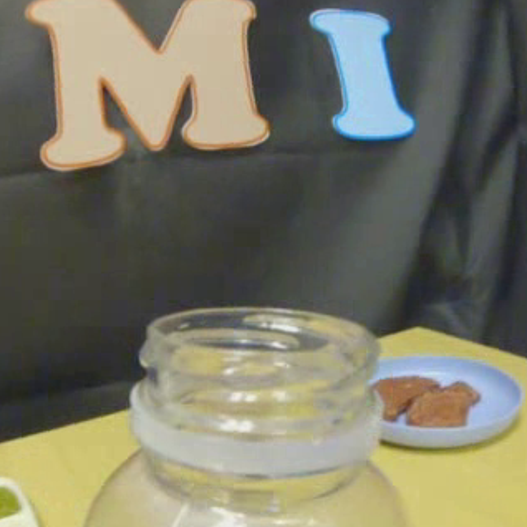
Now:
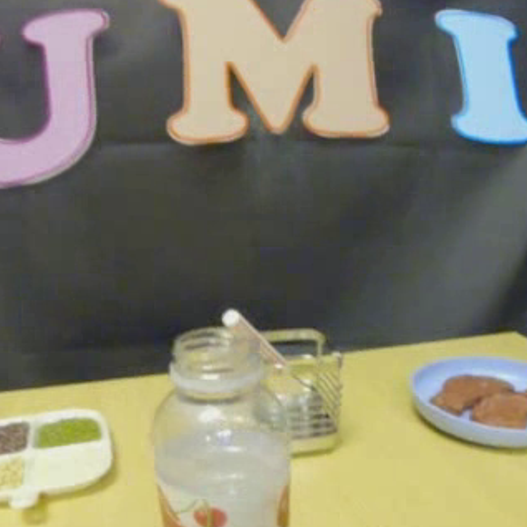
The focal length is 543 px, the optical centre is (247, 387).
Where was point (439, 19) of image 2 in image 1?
[314, 19]
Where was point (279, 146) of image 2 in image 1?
[158, 165]
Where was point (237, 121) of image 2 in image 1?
[113, 142]
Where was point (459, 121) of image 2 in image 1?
[340, 121]
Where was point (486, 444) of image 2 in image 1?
[432, 447]
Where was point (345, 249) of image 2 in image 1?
[236, 266]
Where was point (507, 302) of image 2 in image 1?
[406, 298]
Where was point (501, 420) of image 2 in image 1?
[438, 419]
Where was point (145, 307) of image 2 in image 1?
[32, 355]
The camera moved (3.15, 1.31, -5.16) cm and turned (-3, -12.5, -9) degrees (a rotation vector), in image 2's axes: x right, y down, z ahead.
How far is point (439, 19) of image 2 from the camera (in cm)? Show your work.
In image 1: (314, 19)
Lens distortion: too large to triangulate
Depth ~ 61.8 cm
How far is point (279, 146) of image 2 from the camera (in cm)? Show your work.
In image 1: (158, 165)
Lens distortion: too large to triangulate
Depth ~ 67.1 cm
